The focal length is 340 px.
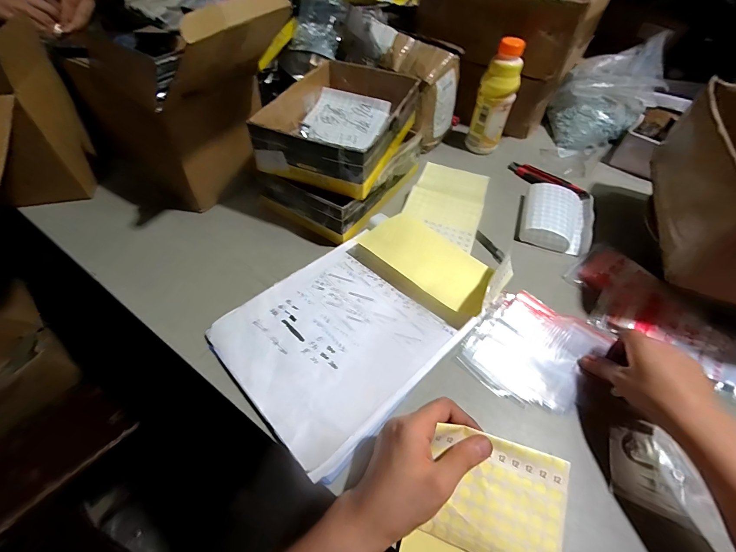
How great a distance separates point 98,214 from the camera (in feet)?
1.724

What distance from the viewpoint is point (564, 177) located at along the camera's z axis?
25.85 inches

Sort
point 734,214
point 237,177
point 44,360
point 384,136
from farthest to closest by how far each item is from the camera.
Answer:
1. point 44,360
2. point 237,177
3. point 384,136
4. point 734,214

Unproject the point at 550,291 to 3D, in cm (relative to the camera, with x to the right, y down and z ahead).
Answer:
(25.9, 2.3, 48.0)

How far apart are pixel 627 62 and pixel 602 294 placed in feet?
1.810

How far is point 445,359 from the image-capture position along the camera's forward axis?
1.321ft

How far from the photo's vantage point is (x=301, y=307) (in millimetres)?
438

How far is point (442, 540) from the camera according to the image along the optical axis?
29.2 centimetres

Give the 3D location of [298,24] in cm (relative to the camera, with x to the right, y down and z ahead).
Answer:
(-15.2, -54.5, 73.3)

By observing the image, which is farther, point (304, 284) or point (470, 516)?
point (304, 284)

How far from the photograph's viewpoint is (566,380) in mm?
393

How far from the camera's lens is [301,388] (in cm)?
37.1

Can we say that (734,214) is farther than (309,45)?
No

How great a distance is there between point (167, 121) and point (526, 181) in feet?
1.946

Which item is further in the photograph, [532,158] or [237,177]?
[532,158]

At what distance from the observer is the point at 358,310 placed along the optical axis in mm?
439

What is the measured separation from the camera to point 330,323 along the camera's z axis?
0.426 metres

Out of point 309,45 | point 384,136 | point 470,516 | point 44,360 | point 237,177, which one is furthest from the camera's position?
point 309,45

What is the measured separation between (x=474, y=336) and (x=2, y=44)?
673 mm

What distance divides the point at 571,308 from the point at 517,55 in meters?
0.428

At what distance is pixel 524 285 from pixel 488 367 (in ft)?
0.498

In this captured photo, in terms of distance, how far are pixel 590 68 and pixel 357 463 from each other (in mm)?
852

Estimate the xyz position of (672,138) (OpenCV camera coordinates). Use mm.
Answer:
(457, -207, 508)
